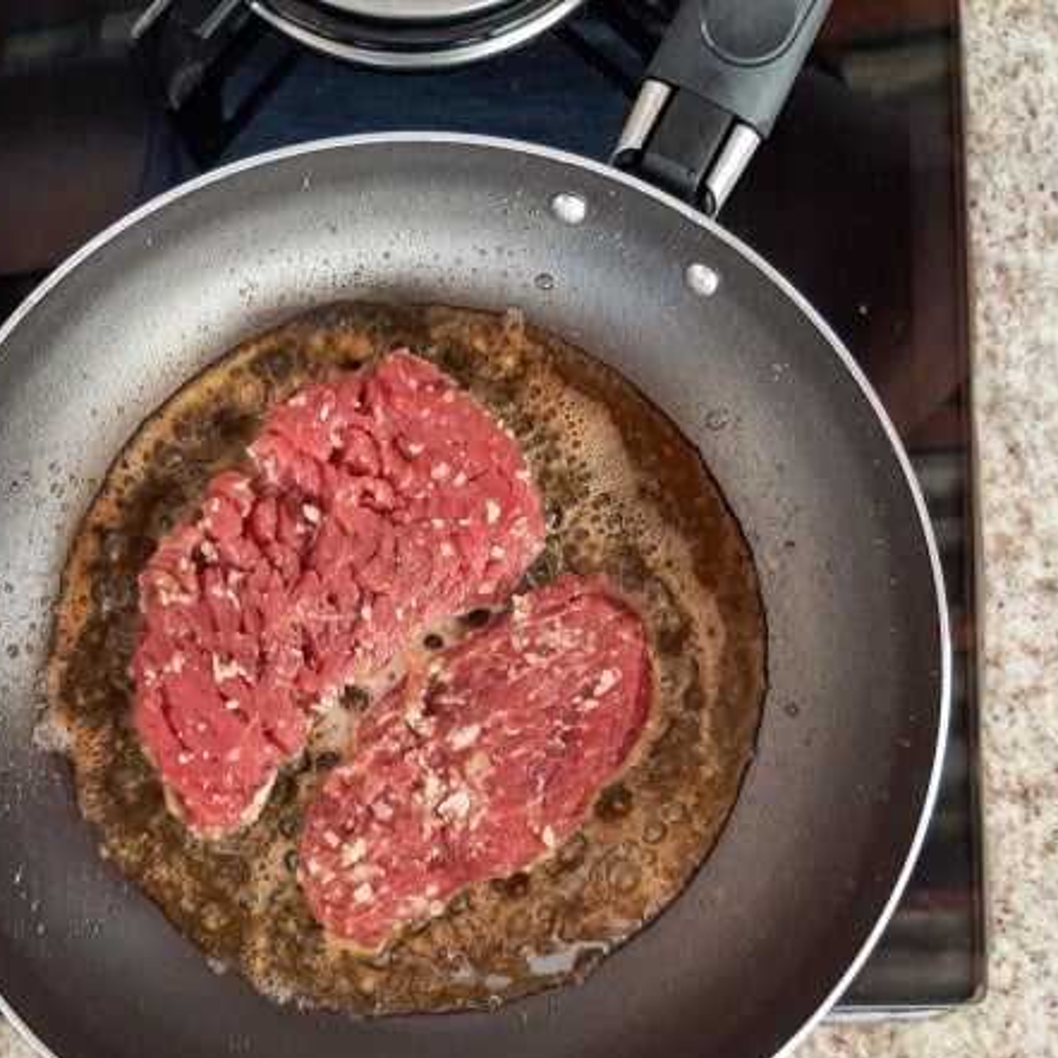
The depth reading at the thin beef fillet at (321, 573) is 53.4 centimetres.
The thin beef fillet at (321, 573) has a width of 5.7 centimetres.
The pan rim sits 52.4 centimetres from the camera.
